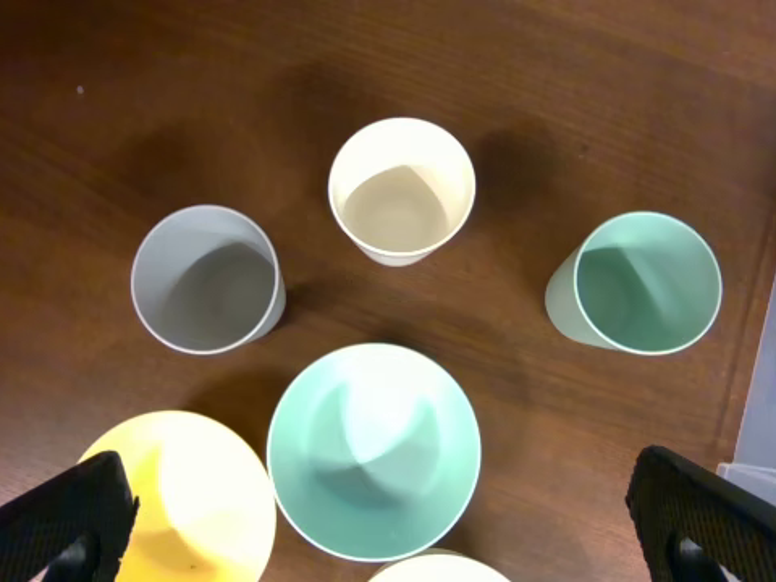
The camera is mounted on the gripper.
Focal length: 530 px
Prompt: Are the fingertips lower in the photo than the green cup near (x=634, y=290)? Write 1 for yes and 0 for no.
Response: 1

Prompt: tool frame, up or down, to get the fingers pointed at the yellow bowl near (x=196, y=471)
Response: down

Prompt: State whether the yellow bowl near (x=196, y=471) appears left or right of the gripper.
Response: left

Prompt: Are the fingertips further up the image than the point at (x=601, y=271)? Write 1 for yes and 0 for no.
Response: 0

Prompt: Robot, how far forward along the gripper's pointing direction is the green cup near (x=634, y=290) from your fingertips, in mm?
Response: approx. 239 millimetres

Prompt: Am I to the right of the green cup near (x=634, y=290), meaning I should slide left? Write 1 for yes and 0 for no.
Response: 0

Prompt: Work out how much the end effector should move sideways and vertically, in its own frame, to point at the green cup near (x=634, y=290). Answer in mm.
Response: 163 millimetres right, then 78 millimetres down

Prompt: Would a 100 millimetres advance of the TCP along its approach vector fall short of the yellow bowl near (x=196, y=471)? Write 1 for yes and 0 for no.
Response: 1

